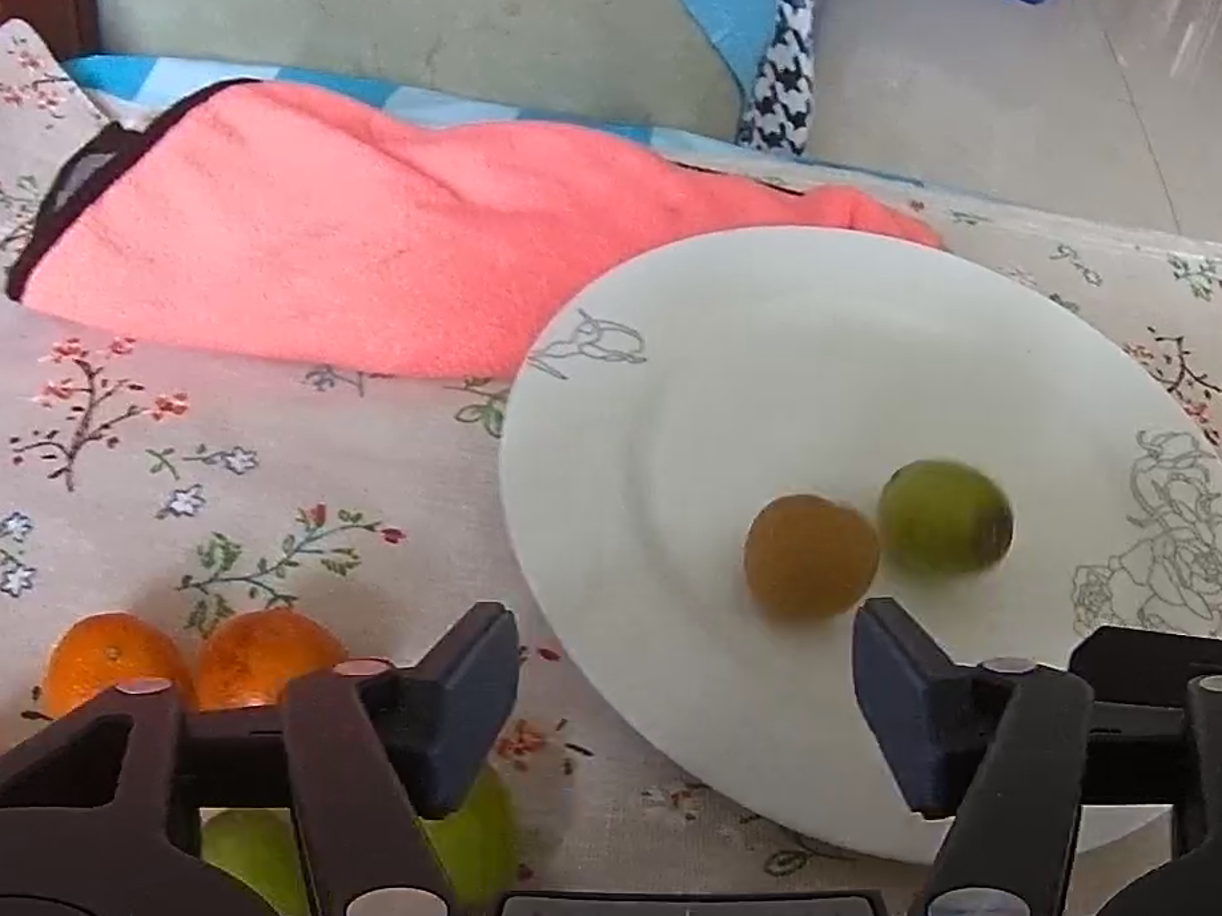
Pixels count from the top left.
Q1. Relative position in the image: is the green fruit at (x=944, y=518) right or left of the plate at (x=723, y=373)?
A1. right

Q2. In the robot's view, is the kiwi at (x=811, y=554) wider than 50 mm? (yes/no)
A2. no

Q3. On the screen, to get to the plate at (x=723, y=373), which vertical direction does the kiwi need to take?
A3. up

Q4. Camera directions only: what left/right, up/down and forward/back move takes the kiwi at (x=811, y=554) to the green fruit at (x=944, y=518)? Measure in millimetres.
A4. 34 mm to the right, 5 mm up and 15 mm forward

